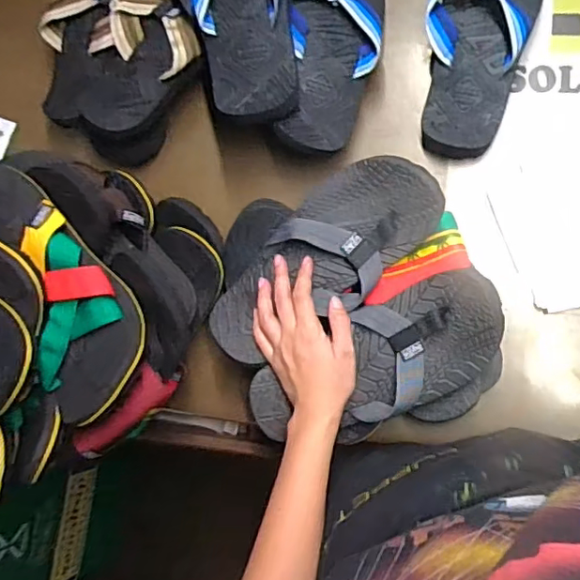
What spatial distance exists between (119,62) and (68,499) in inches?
36.54

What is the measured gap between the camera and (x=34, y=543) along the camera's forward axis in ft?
3.767

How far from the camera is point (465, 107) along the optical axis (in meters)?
0.579

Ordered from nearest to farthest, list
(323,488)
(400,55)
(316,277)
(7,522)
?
1. (323,488)
2. (316,277)
3. (400,55)
4. (7,522)

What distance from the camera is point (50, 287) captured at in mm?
527

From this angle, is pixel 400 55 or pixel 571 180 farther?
pixel 400 55

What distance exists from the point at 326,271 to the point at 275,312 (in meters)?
0.062

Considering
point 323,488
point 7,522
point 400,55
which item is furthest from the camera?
point 7,522

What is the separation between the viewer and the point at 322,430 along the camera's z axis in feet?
1.614

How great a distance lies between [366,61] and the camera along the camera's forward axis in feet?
1.920

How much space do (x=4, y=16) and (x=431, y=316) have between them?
859 millimetres

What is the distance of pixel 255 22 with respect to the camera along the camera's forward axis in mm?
568

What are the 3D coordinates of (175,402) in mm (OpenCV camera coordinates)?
(-123, 128, 664)

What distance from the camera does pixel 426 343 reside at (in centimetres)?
50.9

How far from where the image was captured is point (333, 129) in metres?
0.584

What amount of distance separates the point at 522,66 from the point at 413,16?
0.456 ft

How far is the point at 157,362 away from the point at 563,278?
1.362 ft

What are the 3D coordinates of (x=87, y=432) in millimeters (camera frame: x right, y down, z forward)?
(-168, 123, 519)

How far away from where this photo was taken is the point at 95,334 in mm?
541

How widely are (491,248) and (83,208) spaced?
0.409m

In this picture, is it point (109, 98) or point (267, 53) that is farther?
point (109, 98)

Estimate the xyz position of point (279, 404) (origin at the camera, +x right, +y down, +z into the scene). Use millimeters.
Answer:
(-6, 113, 556)

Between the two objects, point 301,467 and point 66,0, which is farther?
point 66,0
